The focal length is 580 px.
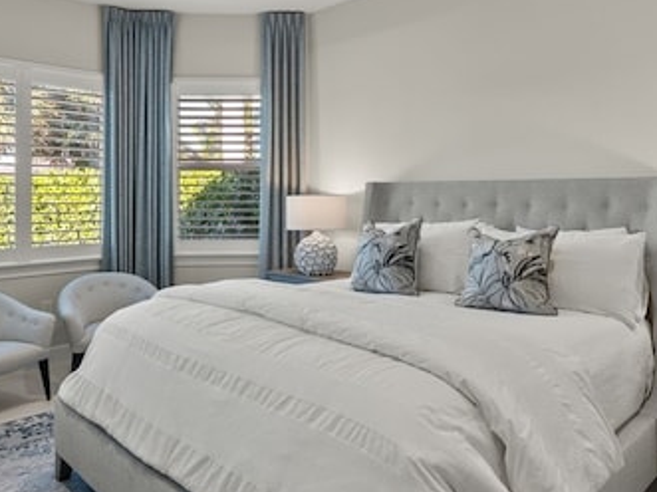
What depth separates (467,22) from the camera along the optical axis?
3.71m

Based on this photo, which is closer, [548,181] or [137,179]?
[548,181]

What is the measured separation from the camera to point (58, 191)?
15.7 ft

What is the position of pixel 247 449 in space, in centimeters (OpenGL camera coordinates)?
(-23, -59, -176)

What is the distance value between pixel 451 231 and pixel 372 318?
1304 millimetres

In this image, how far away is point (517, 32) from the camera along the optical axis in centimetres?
345

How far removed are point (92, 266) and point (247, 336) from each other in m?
3.24

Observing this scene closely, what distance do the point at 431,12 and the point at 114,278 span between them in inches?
120

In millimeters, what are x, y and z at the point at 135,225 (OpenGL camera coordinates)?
(-1598, 193, -4960)

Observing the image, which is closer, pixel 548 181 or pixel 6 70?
pixel 548 181

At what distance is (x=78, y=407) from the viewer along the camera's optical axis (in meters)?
2.59

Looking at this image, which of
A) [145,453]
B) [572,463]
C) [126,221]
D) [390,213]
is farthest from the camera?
[126,221]

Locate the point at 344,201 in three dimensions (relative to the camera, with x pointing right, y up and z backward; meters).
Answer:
(0.14, 0.36, -4.50)

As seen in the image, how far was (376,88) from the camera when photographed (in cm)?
439

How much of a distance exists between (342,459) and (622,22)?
9.17 ft

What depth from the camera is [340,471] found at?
59.1 inches

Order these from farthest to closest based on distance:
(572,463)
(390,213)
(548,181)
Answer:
(390,213) → (548,181) → (572,463)

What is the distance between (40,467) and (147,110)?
9.71 feet

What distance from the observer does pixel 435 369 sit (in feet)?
5.52

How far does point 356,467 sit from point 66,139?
4.22 m

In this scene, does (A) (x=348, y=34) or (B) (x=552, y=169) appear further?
(A) (x=348, y=34)

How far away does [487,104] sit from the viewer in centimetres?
365

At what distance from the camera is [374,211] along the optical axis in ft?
14.0
